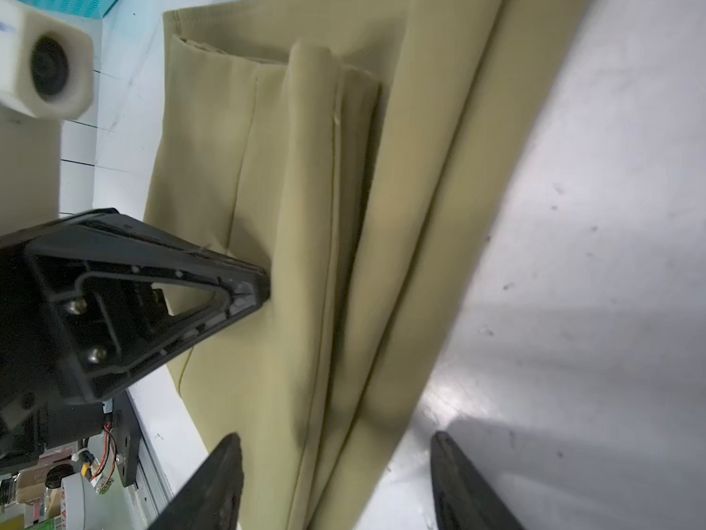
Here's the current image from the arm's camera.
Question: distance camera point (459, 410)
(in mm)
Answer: 97 millimeters.

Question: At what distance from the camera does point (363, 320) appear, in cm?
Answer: 10.7 centimeters.

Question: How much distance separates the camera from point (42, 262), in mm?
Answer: 107 millimeters.

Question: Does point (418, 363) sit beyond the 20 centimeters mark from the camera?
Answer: Nope.

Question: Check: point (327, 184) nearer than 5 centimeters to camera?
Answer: Nope.

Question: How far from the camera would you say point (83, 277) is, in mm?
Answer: 114 millimeters.

